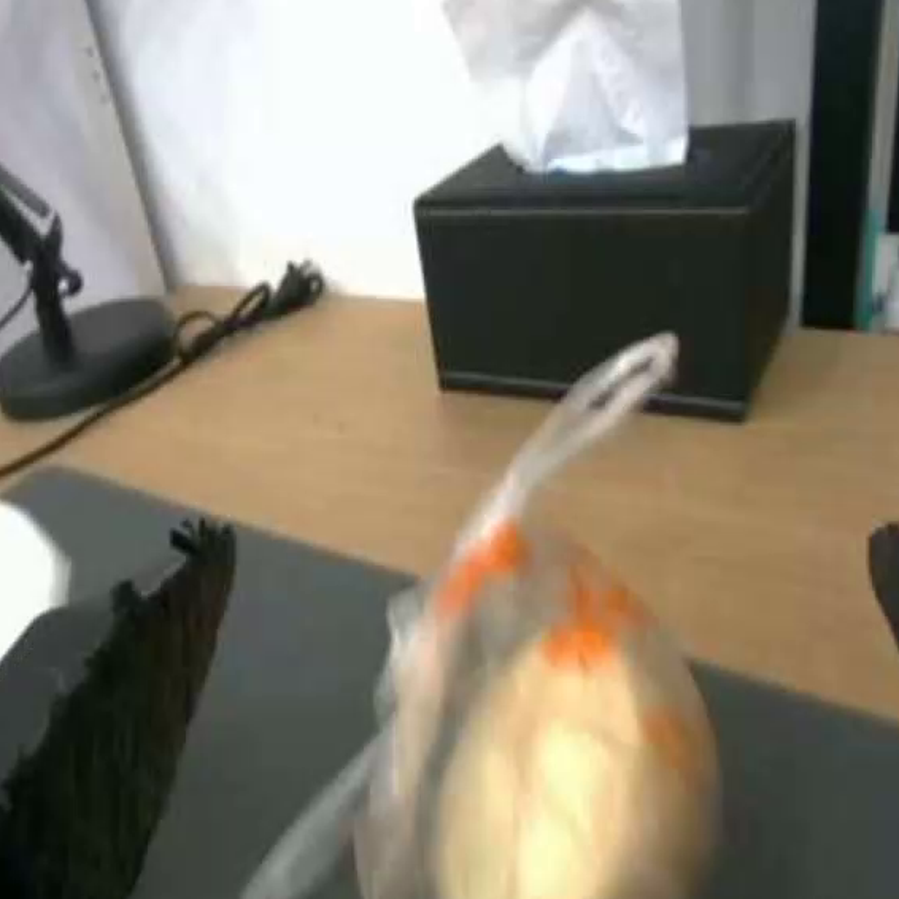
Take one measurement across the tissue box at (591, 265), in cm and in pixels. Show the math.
True size ≈ 22.6 cm
Edges: (419, 260), (791, 272)
Size in the image = √((791 - 419)² + (272 - 260)²) = 372 px
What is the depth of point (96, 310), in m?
0.687
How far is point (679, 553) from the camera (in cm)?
36.0
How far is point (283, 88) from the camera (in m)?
0.655
